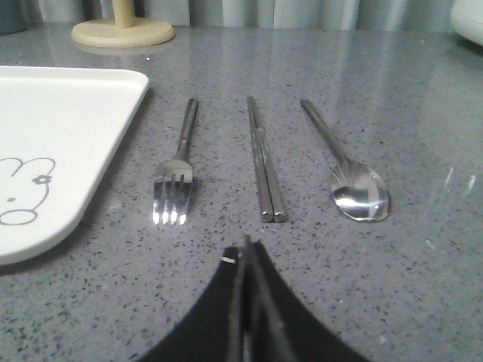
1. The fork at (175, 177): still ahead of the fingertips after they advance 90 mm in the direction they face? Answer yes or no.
Yes.
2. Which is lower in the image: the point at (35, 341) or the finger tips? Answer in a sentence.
The point at (35, 341) is lower in the image.
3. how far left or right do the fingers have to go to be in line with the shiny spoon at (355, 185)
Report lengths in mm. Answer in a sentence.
Centering the tool tip on the shiny spoon at (355, 185) calls for a sideways translation of 75 mm to the right.
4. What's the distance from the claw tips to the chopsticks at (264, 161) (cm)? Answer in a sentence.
The distance from the fingertips to the chopsticks at (264, 161) is 15.7 cm.
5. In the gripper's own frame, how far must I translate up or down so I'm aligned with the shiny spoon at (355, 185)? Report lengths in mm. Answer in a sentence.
The up/down move of the end effector in its own frame that lines it up with the shiny spoon at (355, 185) is 26 mm down.
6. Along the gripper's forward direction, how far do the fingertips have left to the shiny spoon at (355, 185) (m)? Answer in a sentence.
In the gripper's forward direction, the gap from the tips to the shiny spoon at (355, 185) measures 0.136 m.
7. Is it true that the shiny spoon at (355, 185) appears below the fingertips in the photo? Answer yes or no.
No.
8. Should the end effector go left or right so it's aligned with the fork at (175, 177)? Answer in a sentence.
Aligning the TCP with the fork at (175, 177) requires a shift to the left.
